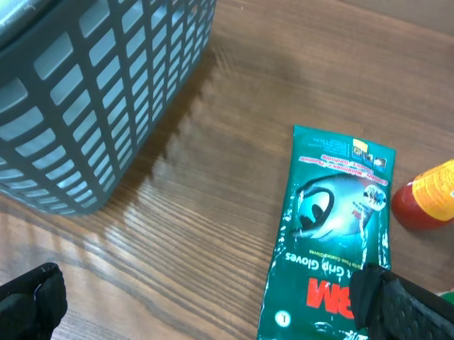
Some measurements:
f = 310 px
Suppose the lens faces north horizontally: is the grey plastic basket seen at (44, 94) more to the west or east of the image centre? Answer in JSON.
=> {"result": "west"}
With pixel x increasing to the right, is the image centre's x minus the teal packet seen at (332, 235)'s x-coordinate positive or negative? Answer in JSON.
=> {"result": "negative"}
